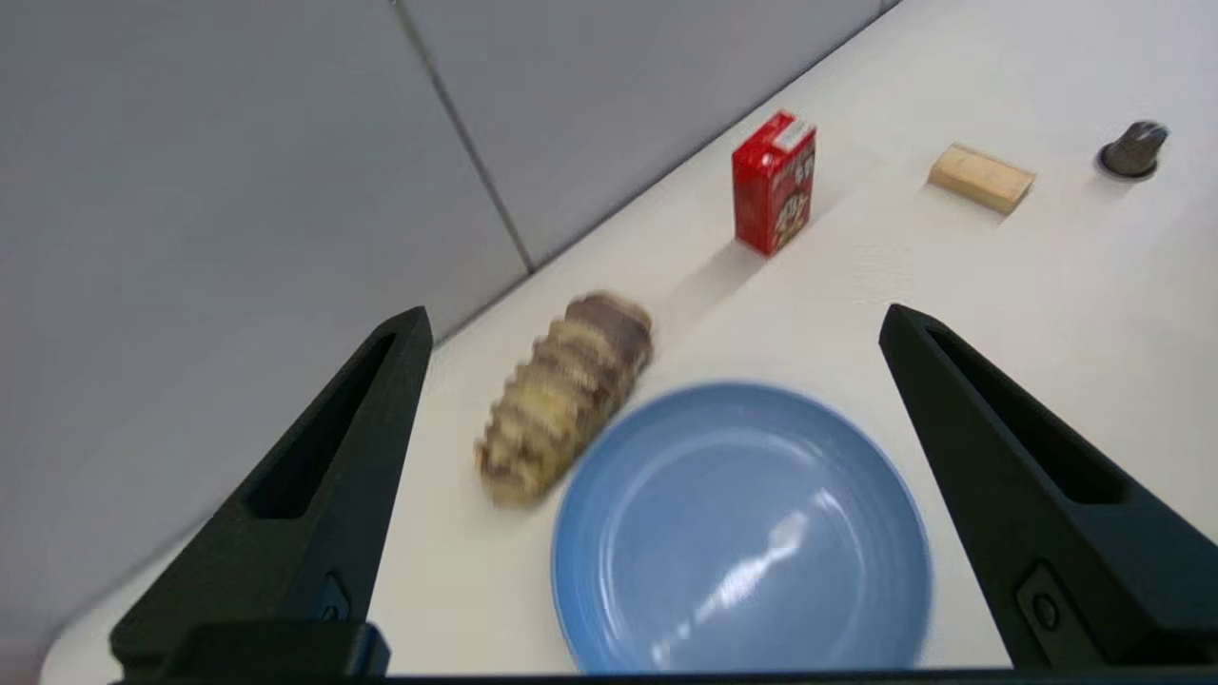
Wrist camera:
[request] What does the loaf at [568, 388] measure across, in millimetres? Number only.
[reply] 67
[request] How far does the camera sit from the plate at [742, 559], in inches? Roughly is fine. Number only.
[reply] 14
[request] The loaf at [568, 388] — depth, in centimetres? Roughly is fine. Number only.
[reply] 39
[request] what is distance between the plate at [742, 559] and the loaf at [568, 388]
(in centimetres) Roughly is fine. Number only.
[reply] 14
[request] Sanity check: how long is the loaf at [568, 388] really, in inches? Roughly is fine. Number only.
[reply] 6
